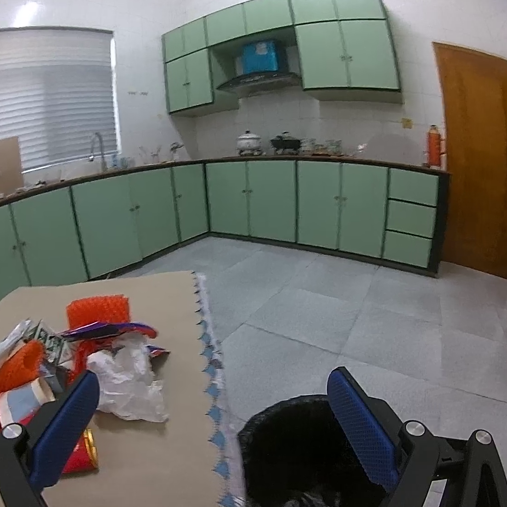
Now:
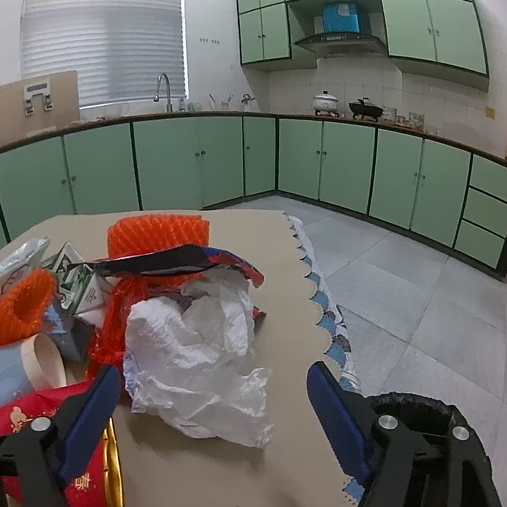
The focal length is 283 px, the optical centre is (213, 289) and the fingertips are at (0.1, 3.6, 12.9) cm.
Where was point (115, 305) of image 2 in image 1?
[79, 356]
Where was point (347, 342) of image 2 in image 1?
[220, 363]
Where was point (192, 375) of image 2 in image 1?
[121, 387]
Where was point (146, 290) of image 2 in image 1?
[95, 347]
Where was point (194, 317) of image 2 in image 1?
[119, 358]
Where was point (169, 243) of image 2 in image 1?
[106, 315]
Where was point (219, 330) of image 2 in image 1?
[131, 364]
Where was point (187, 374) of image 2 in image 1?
[118, 386]
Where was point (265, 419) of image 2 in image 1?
[164, 406]
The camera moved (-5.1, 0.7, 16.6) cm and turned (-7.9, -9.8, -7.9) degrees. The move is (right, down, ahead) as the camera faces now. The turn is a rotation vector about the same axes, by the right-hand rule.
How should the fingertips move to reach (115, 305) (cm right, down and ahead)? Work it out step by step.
Match in image 1: (79, 356)
Lens distortion: too large to triangulate
Depth by eye ≈ 18.9 cm
Right of the camera ≈ -6.8 cm
Down from the camera ≈ 1.1 cm
Offset = (right, down, depth) − fingertips = (-6.8, 1.1, 18.9) − (0.1, 3.6, 12.9) = (-6.9, -2.5, 6.0) cm
Between the fingers? no
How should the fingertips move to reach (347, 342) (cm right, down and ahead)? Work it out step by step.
Match in image 1: (220, 363)
Lens distortion: too large to triangulate
Depth by eye ≈ 21.9 cm
Right of the camera ≈ 11.4 cm
Down from the camera ≈ 4.5 cm
Offset = (right, down, depth) − fingertips = (11.4, 4.5, 21.9) − (0.1, 3.6, 12.9) = (11.3, 0.9, 9.0) cm
Between the fingers? no
